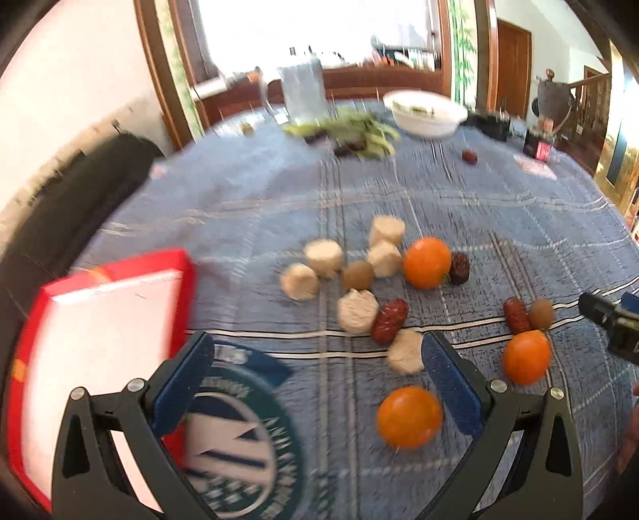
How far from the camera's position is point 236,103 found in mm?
953

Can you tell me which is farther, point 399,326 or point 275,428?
point 399,326

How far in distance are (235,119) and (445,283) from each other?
63.2 cm

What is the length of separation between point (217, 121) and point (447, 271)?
1322 millimetres

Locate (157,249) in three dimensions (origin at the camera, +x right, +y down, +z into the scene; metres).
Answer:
(-0.181, -0.017, 0.236)

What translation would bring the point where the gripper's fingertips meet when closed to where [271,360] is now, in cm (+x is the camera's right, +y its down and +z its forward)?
(-2.8, 2.5, 1.3)

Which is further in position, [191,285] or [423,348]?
[191,285]

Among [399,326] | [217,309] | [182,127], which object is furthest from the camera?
[182,127]

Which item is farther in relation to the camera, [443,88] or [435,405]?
[443,88]

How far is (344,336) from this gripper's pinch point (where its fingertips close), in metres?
0.028

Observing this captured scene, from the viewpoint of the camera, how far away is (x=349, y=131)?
13.86 inches

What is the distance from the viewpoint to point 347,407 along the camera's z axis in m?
0.119

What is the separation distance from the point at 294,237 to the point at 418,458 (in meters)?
0.192

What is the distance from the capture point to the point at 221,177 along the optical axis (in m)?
0.328

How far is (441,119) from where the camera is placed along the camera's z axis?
0.292 metres

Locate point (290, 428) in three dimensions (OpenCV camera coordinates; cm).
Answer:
(-1.5, 9.1, 11.3)

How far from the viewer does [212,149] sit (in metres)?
0.425

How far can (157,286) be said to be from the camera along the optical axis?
0.191 meters

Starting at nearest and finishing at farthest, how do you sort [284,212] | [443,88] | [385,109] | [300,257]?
[300,257]
[284,212]
[385,109]
[443,88]

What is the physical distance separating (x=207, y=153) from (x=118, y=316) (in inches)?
14.27

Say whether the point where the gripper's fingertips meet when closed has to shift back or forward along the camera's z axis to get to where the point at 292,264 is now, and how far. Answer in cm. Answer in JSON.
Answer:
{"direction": "forward", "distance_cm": 6.4}

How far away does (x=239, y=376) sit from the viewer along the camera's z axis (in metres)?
0.137

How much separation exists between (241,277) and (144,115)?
64.64 inches

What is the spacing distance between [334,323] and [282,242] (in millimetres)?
92

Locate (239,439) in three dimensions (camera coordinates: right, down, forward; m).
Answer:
(-0.044, 0.101, 0.110)

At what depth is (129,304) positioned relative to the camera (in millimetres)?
180

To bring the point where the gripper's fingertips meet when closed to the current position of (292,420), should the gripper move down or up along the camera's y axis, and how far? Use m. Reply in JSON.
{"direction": "down", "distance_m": 0.052}
